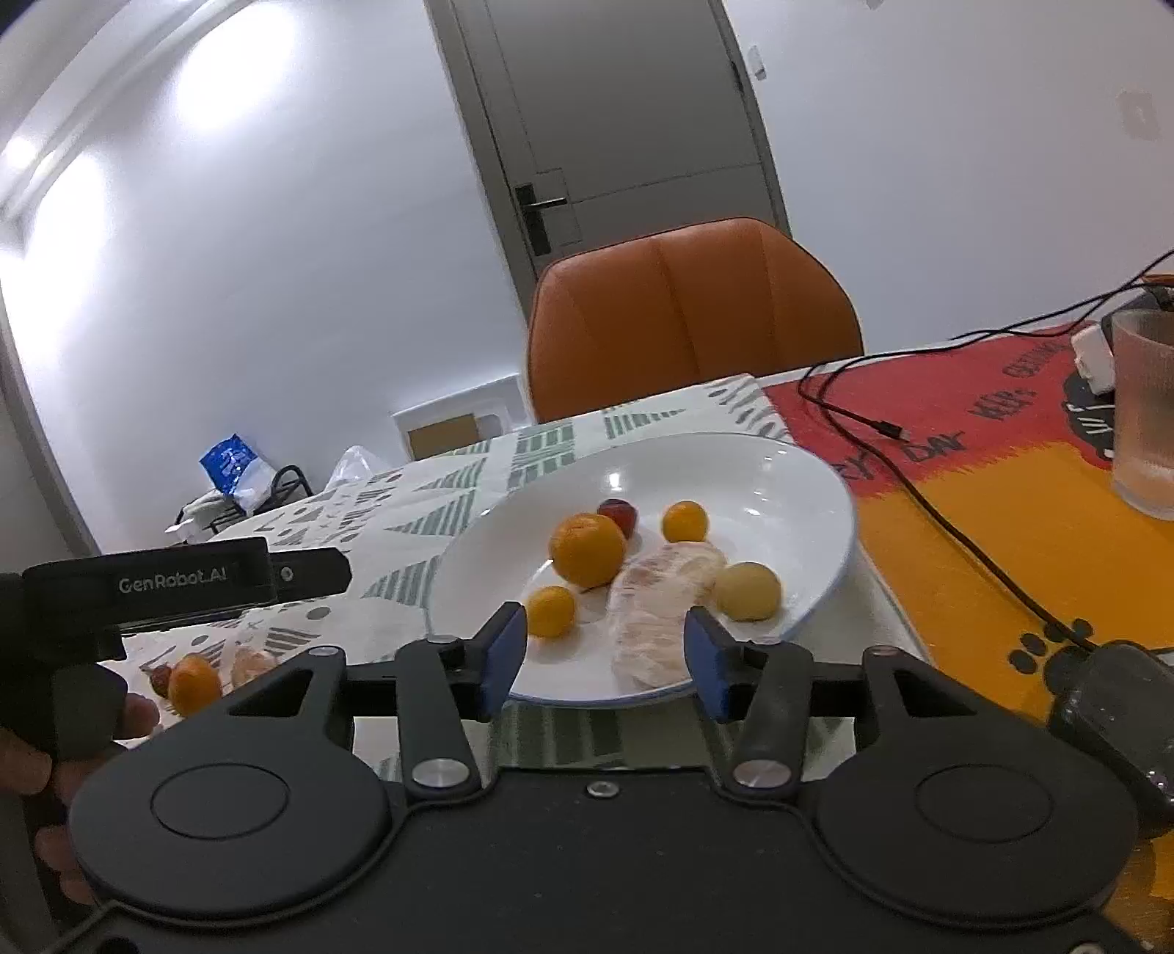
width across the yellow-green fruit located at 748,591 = 2.9 cm.
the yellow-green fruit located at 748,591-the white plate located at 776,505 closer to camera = The yellow-green fruit.
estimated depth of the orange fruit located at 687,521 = 27.8 cm.
